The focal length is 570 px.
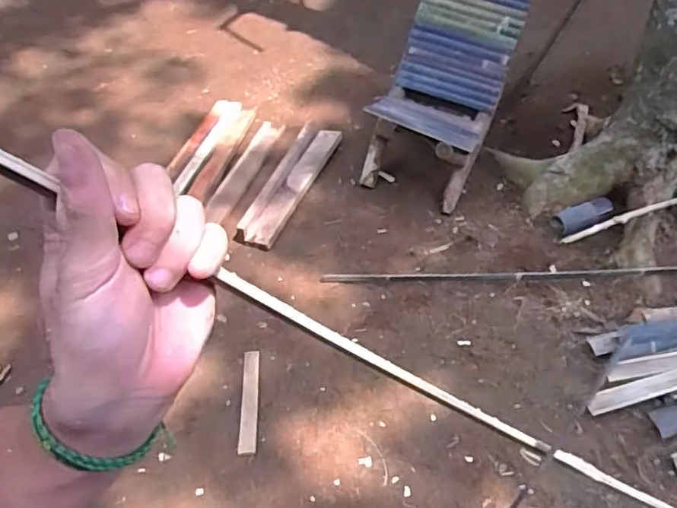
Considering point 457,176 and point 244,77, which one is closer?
point 457,176

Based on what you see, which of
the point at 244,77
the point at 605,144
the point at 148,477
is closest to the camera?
the point at 148,477

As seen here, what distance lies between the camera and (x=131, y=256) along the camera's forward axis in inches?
9.67

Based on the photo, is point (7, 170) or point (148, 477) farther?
point (148, 477)

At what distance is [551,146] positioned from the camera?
2545mm

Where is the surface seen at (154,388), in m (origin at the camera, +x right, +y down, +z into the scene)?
(-0.087, 0.063, 0.267)

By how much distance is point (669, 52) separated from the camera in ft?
6.119

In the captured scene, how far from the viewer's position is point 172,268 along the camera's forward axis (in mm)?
253

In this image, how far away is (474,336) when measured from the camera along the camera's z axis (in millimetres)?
1819

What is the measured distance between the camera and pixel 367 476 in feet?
4.957

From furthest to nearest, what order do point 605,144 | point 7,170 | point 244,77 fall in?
point 244,77 > point 605,144 > point 7,170

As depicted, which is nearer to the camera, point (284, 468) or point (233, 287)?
point (233, 287)

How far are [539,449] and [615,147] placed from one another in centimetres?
194.1

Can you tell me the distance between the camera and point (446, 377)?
1.692m

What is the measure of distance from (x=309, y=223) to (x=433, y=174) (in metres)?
0.619

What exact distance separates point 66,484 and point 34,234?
2001 mm

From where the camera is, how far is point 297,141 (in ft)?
7.952

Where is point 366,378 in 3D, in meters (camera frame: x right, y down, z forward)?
(0.083, 0.370, 1.690)

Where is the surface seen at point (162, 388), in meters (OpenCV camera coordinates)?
(-0.084, 0.064, 0.270)

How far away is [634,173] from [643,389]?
33.93 inches

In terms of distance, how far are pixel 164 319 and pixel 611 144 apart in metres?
2.158

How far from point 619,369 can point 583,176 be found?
821mm

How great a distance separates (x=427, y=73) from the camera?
2.225 m
